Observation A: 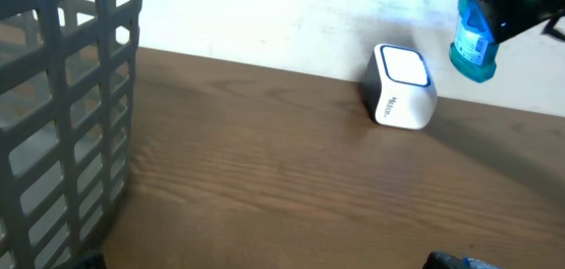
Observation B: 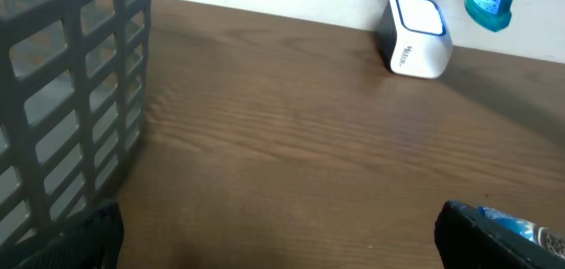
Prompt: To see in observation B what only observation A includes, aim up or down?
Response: Up

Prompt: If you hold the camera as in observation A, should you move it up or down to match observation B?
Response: Down

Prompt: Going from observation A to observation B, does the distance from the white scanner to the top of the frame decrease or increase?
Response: Decrease

